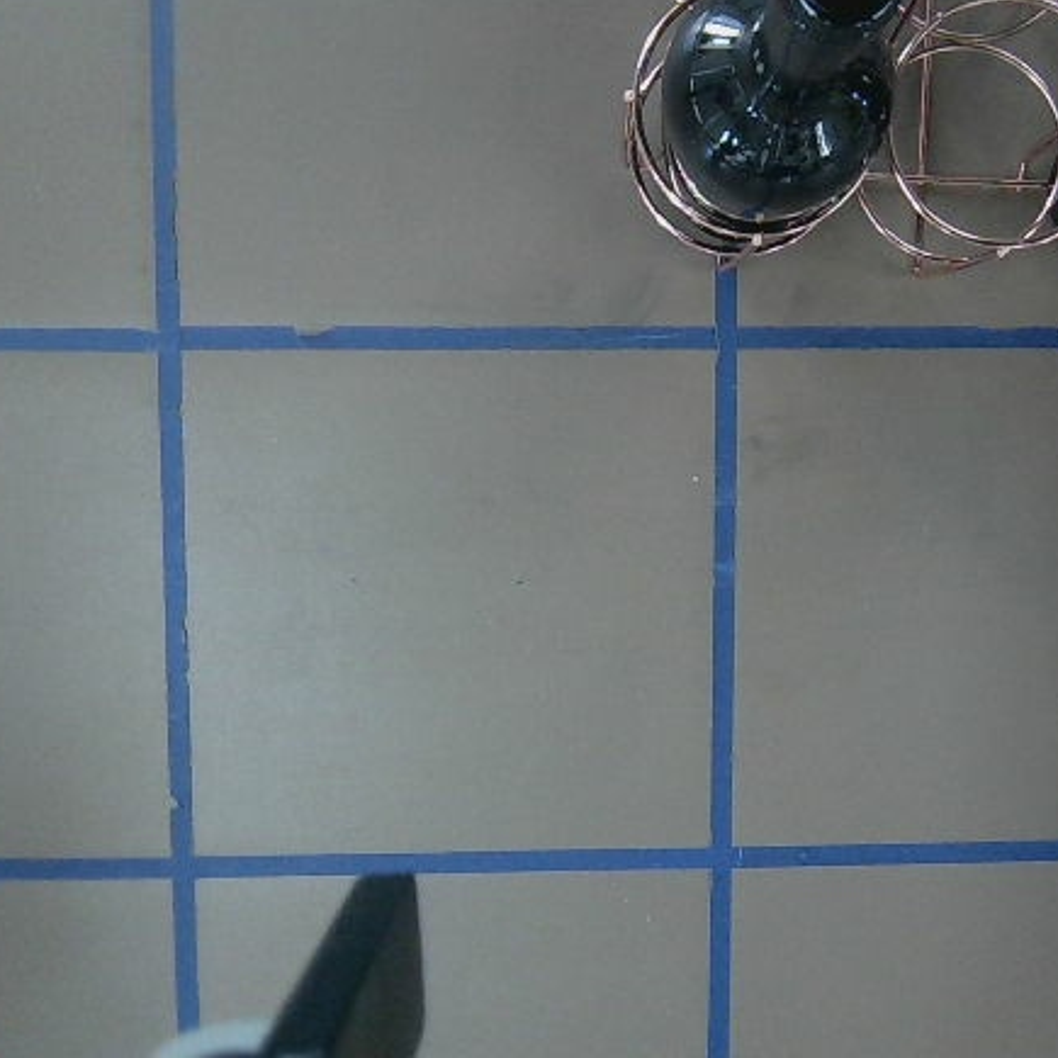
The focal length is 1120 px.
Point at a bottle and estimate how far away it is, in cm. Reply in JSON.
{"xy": [777, 79], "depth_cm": 30.1}
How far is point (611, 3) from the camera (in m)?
0.487
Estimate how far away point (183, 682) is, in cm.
50.1
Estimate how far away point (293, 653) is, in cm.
50.2
